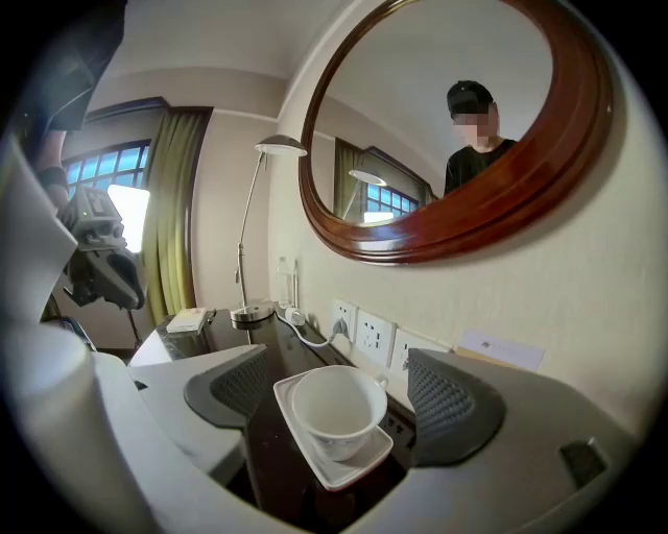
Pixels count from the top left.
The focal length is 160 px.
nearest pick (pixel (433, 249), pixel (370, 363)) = pixel (433, 249)
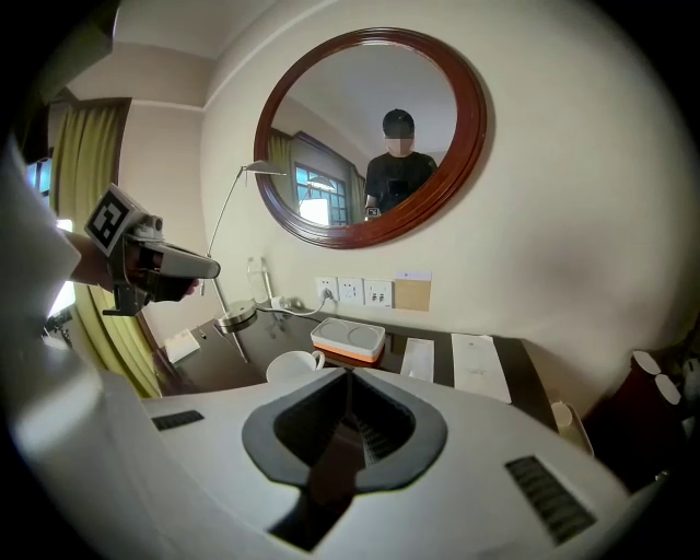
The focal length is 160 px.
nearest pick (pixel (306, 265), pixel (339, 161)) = pixel (339, 161)
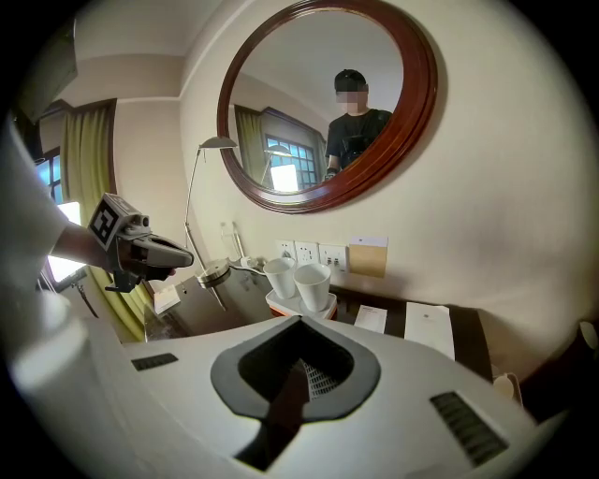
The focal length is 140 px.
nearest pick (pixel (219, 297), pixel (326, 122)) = pixel (326, 122)
